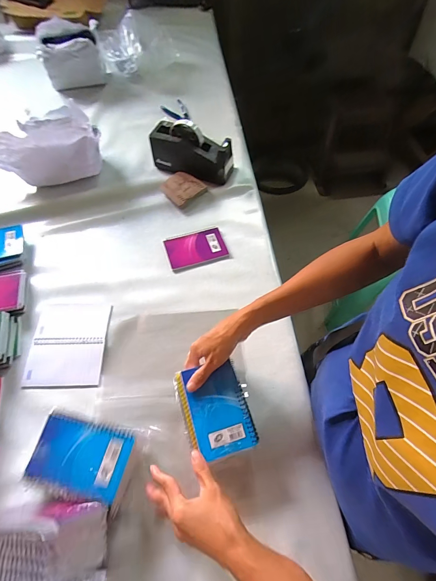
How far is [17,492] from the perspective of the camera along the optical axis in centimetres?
44.4

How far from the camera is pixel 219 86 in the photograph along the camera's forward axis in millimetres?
1033

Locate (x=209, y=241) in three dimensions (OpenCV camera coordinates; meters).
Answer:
(-0.019, -0.113, 0.695)

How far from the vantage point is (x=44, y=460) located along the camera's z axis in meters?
0.422

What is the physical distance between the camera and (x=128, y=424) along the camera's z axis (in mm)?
495

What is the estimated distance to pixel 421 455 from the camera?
8.78 inches

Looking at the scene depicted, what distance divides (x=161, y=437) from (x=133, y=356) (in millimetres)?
151

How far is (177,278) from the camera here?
648 millimetres

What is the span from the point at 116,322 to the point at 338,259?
0.416 metres

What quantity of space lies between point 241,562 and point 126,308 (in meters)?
0.435

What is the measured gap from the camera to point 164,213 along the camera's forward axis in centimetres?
74.5

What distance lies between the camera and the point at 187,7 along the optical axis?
1457 mm

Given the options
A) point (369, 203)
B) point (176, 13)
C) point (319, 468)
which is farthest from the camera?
point (369, 203)

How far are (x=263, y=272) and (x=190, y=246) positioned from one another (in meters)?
0.173

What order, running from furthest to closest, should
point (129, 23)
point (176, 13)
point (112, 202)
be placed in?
point (176, 13) > point (129, 23) > point (112, 202)

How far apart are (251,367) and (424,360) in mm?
357

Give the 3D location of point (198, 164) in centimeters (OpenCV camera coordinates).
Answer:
(-5.0, -32.2, 77.7)

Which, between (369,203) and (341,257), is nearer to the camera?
(341,257)

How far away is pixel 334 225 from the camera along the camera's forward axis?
6.729ft

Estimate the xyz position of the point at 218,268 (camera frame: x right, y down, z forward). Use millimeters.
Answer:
(2, -48, 662)

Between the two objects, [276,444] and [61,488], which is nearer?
[61,488]

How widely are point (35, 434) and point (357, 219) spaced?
212.9 centimetres

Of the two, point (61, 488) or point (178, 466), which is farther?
point (178, 466)
